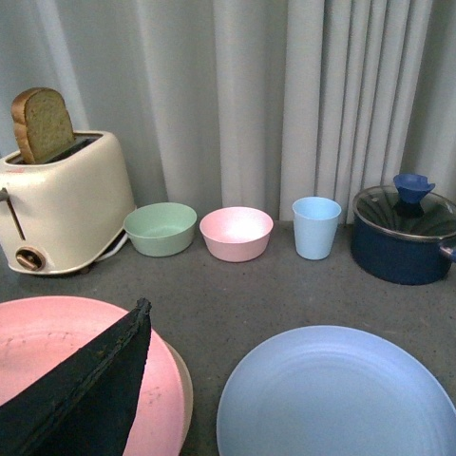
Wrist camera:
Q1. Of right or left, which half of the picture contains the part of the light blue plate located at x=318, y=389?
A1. right

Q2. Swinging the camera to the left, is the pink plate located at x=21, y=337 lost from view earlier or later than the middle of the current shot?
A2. later

